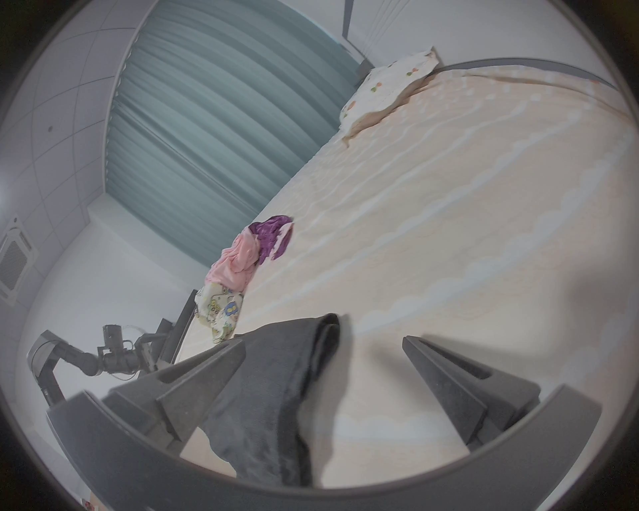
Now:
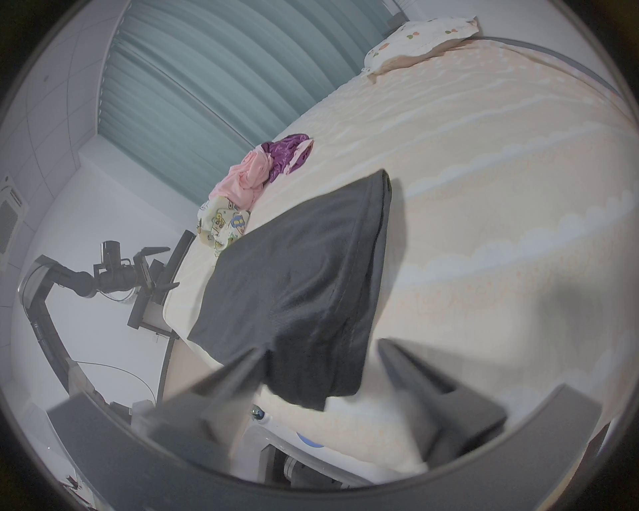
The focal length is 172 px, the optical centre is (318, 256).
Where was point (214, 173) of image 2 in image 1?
[217, 234]
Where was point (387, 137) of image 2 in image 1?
[351, 236]
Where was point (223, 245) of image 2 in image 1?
[219, 332]
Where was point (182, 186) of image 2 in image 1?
[187, 246]
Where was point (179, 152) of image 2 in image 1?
[183, 215]
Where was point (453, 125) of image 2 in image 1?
[414, 224]
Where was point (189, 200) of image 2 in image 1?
[195, 260]
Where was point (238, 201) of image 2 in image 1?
[231, 285]
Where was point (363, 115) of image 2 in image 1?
[334, 197]
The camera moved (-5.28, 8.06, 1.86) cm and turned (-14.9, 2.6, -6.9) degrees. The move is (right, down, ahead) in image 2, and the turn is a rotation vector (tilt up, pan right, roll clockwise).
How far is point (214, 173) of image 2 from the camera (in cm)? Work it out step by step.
Same point in image 1: (217, 234)
Lens distortion: too large to triangulate
Depth by eye ≈ 188.8 cm
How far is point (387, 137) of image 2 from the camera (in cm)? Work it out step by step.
Same point in image 1: (351, 236)
Lens distortion: too large to triangulate
Depth by eye ≈ 19.1 cm
